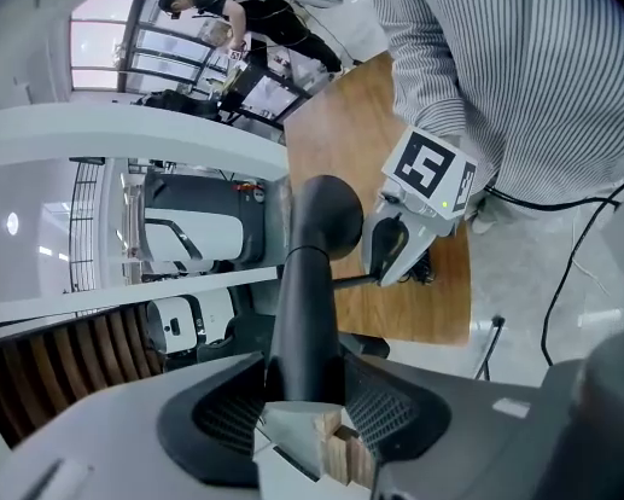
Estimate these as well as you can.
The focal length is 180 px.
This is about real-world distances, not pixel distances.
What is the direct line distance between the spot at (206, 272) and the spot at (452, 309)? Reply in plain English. The real-world distance between the spot at (206, 272) and the spot at (452, 309) is approximately 2505mm.
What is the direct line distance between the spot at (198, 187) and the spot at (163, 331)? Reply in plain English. The real-world distance between the spot at (198, 187) and the spot at (163, 331) is approximately 1311mm.
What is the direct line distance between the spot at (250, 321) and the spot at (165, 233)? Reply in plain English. The real-world distance between the spot at (250, 321) and the spot at (165, 233) is approximately 950mm.
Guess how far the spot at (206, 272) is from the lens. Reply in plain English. The distance between the camera and the spot at (206, 272) comes out to 2179mm.
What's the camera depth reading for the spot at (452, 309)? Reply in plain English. By my estimate, the spot at (452, 309) is 414mm from the camera.
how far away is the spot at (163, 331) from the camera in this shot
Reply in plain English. The z-distance from the camera to the spot at (163, 331) is 1247mm.
